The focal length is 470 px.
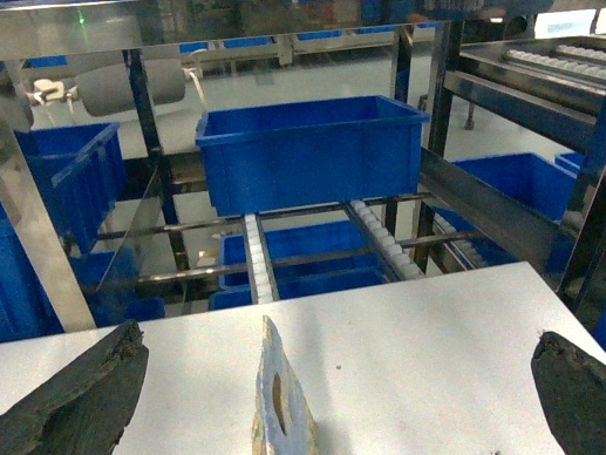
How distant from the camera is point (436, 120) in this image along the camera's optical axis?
1.20m

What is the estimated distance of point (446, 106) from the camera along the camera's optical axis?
1.18m

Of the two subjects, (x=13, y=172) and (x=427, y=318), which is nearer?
(x=13, y=172)

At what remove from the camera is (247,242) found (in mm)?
870

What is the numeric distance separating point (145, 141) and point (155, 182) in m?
0.12

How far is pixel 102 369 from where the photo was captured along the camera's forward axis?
0.08 metres

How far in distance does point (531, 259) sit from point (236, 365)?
52.2 centimetres

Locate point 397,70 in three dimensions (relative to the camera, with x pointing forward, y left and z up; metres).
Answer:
(1.156, -0.233, 0.384)

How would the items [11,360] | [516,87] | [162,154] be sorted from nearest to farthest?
1. [11,360]
2. [516,87]
3. [162,154]

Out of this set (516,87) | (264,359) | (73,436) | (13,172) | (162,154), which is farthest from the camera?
(162,154)

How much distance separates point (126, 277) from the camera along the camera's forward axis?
759 mm

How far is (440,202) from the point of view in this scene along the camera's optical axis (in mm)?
1059

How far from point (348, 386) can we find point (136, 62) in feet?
2.88

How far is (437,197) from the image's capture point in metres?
1.05

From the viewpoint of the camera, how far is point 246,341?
0.53 m

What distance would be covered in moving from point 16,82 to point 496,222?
0.76m

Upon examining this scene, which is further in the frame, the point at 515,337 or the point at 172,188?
the point at 172,188

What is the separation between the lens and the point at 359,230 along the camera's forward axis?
0.94 meters

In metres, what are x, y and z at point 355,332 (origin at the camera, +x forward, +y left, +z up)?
(0.532, -0.060, -0.119)

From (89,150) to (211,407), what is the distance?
0.62 metres

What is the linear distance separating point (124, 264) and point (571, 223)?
666 mm

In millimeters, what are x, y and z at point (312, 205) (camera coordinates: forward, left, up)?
(1094, -23, 50)

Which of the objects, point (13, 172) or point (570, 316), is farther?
point (570, 316)
